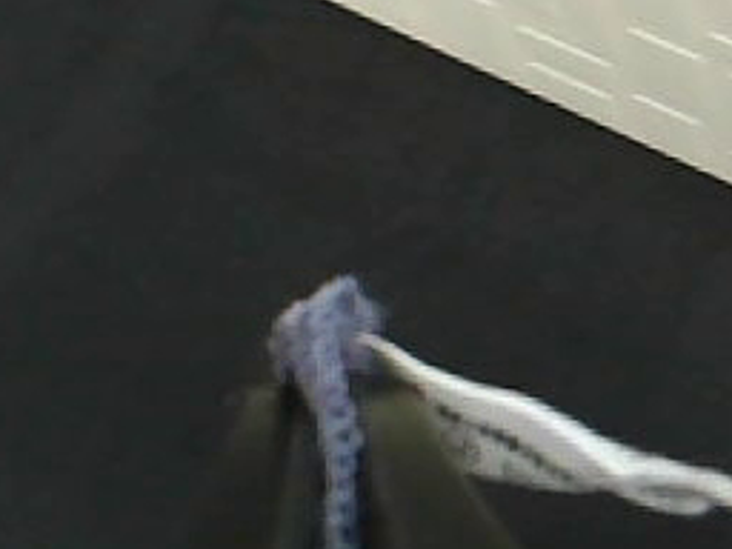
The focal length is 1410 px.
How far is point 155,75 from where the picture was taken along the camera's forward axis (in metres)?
0.553

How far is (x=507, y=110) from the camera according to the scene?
510mm

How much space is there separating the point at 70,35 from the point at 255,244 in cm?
13.3

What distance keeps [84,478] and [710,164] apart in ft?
0.782

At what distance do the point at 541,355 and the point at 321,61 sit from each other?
14.6cm

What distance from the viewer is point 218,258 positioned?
515mm

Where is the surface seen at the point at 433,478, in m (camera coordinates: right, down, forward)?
(0.005, 0.014, 0.101)

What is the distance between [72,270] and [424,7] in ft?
0.540

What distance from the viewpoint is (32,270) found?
53.3cm

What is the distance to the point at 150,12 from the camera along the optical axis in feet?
1.857

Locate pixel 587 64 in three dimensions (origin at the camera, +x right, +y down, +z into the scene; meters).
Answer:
(0.072, -0.068, 0.456)

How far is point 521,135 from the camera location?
0.505 metres

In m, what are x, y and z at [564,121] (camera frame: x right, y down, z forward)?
(0.071, -0.055, 0.503)

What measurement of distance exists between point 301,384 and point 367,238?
0.390m

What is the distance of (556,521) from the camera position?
0.451 m

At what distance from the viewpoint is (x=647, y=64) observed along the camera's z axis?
43.0 centimetres

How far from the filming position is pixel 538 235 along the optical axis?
0.488m

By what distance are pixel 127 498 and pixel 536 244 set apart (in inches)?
6.46
